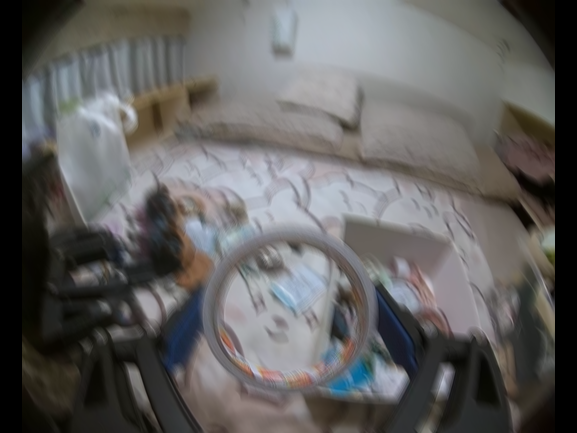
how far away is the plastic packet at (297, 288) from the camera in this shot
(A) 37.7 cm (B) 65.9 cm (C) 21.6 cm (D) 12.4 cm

A

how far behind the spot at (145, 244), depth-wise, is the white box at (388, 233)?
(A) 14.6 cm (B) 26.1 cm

B

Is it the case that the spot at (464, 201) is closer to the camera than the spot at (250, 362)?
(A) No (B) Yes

A

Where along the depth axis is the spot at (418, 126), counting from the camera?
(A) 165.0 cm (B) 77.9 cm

B

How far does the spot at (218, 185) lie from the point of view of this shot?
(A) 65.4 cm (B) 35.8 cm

A

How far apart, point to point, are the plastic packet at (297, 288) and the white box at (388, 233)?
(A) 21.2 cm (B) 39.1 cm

A

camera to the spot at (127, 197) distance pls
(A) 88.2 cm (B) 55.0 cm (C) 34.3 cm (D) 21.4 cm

B

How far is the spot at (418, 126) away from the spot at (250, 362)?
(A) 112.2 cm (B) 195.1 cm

A

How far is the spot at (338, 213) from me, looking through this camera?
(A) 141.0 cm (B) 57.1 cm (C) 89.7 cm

B

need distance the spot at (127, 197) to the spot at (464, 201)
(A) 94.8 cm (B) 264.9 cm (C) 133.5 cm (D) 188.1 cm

C

